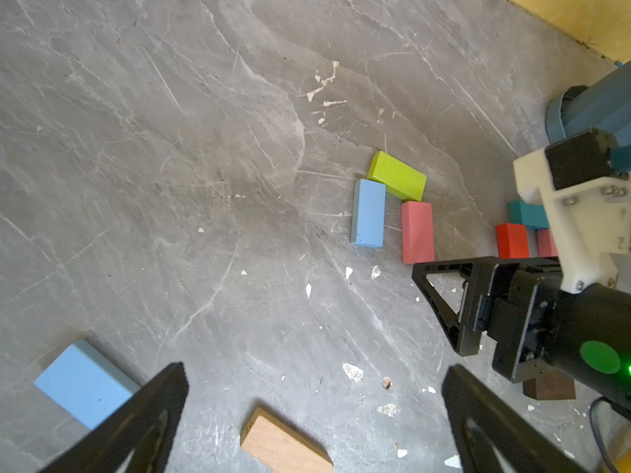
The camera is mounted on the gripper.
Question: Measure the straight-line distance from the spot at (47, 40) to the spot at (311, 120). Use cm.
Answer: I'd say 22.9 cm.

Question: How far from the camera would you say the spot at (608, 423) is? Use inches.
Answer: That's 13.2 in.

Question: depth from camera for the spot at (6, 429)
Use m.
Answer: 0.173 m, roughly.

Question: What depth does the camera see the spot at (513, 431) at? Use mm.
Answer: It's roughly 63 mm from the lens.

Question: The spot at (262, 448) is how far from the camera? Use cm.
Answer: Its depth is about 20.3 cm.

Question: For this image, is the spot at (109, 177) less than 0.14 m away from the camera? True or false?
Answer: False.

